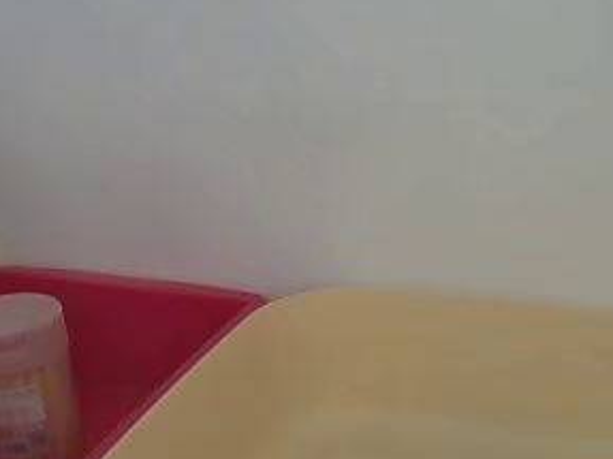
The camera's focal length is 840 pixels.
Q1. In terms of distance from the camera, does the surface at <601, 135> exceed the surface at <161, 432>? Return a boolean.
A1. True

Q2. i need the depth for the surface at <191, 289>
(Unit: m)
A2. 0.466 meters

Q3. How much distance separates the camera from the surface at <488, 376>? (Unit: m)
A3. 0.420 meters

Q4. Distance from the surface at <161, 432> to the surface at <150, 75>? (Unit: m)
A4. 0.204 meters

